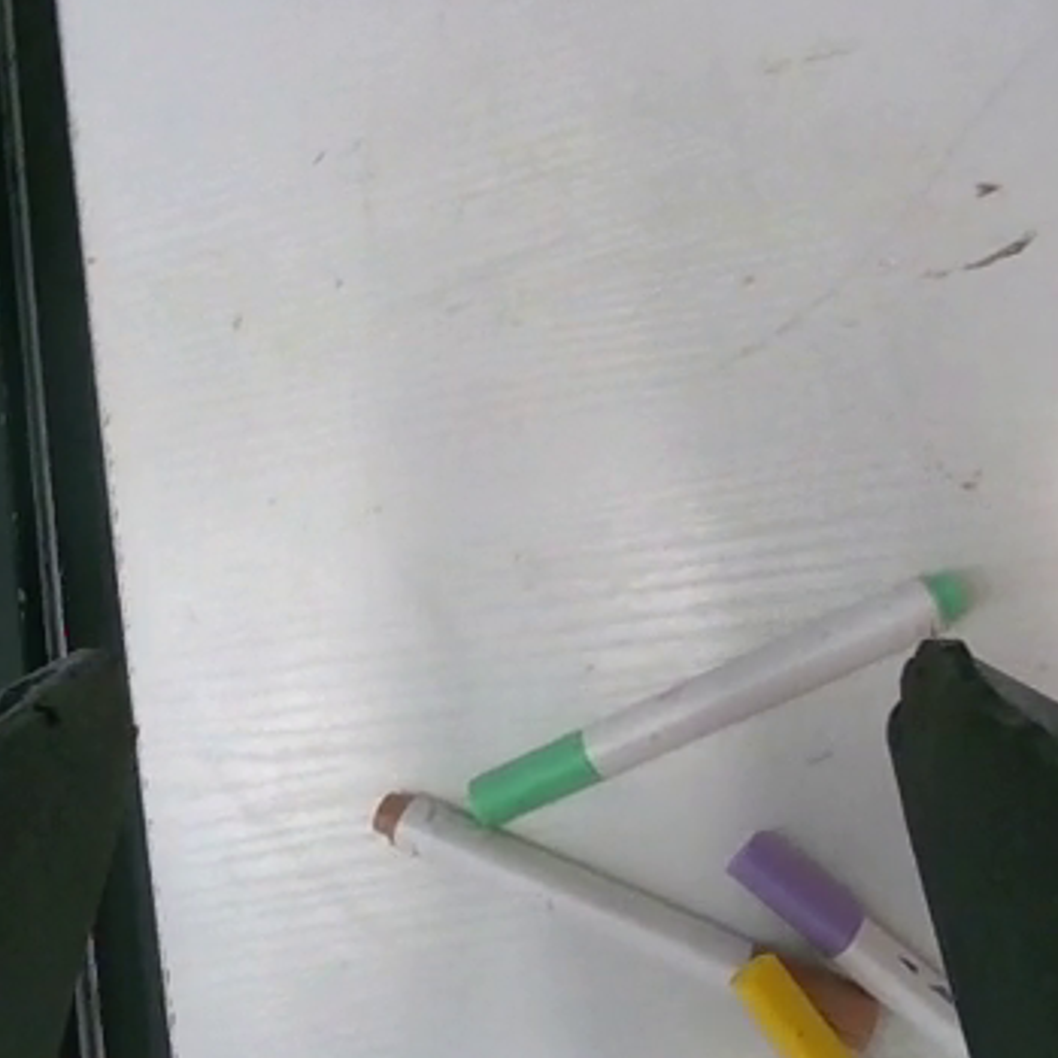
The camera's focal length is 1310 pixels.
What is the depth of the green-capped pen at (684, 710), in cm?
30.6
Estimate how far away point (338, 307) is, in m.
0.34
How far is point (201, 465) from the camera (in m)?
0.34
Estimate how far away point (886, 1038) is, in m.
0.29
